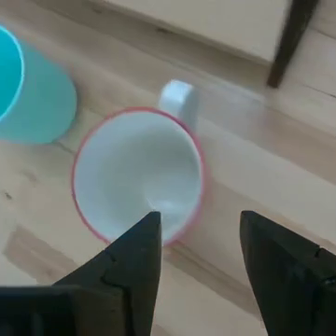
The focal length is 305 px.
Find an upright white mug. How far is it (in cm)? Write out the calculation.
Pixel: (138, 177)
Endpoints: (74, 162), (204, 162)
Apparent size = 204 − 74 = 130 px
True size ≈ 8.0 cm
Depth = focal length × true size / apparent size = 305 × 8.0 / 130 = 18.8 cm
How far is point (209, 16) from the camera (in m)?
0.24
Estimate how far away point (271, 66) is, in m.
0.23
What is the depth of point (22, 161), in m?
0.32
